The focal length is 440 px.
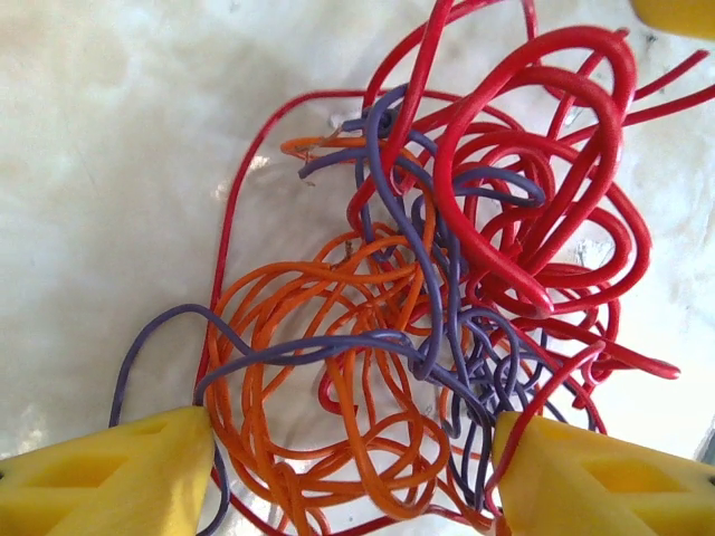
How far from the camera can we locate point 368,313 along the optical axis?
0.099 m

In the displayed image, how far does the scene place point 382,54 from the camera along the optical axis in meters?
0.116

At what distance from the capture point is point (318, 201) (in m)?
0.112

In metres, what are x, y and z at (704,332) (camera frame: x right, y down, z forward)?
(0.141, 0.024, 0.173)

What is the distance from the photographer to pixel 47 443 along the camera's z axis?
9.3 centimetres

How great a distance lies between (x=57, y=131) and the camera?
90 mm

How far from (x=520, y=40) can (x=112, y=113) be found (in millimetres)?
116

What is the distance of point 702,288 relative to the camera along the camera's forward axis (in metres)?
0.171

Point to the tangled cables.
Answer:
[425,312]

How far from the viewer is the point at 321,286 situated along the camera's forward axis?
9.8cm

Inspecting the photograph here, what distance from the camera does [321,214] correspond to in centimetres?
11.2

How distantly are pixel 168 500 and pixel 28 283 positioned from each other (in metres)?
0.054

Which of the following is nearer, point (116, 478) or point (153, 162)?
point (116, 478)

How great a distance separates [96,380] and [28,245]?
32mm

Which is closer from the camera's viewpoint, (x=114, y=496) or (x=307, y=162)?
(x=114, y=496)

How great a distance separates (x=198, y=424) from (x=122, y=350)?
27mm

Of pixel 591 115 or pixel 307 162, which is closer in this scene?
pixel 307 162

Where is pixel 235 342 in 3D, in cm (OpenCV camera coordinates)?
(-2.5, 1.5, 9.5)
